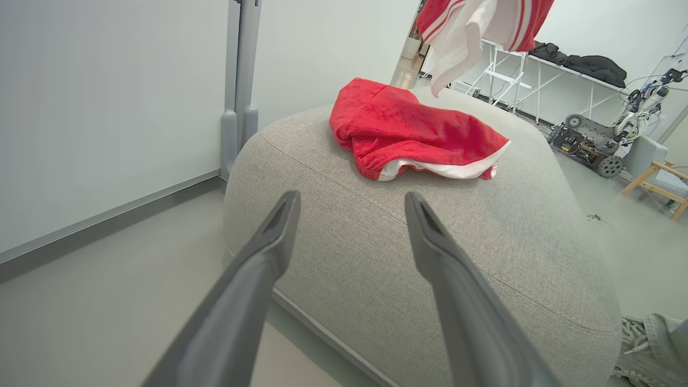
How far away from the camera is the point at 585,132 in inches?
83.98

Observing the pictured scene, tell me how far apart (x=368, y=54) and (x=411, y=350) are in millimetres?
1030

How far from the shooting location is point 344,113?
1.114 feet

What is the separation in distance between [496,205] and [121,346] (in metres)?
0.58

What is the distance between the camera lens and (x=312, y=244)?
330 mm

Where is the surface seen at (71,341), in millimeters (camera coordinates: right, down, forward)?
(-413, 238, 361)

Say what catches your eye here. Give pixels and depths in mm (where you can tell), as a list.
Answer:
- grey skirting (119, 210): 502 mm
- white-framed table (543, 65): 2658 mm
- wooden chair (644, 177)

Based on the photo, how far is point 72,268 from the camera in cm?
44.2

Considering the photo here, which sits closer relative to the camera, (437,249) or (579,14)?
(437,249)

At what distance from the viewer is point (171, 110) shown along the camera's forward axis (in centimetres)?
49.9

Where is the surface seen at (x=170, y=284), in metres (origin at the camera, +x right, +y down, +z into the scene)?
(-0.328, 0.188, 0.478)

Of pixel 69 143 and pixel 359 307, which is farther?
pixel 69 143

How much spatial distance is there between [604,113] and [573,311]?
3.28 meters

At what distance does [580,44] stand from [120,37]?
3.52 metres

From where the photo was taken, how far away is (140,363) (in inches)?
14.53

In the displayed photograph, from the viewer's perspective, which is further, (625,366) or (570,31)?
(570,31)

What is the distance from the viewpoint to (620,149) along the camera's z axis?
79.85 inches

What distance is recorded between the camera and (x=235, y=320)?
0.06 metres
